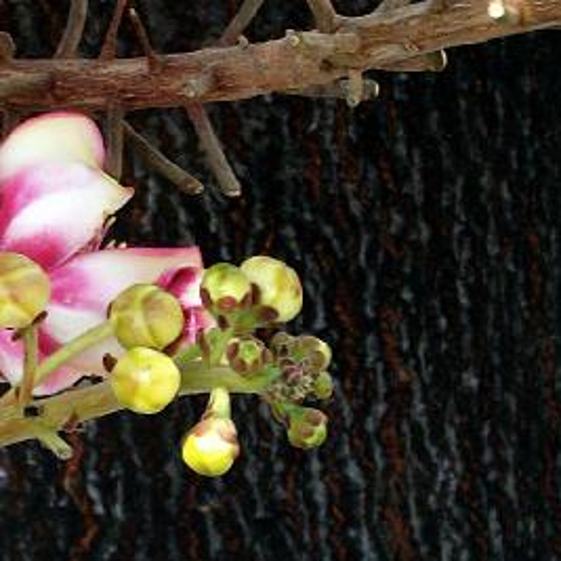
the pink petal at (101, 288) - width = 3 cm
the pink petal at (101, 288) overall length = 4 cm
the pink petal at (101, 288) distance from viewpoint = 77 cm
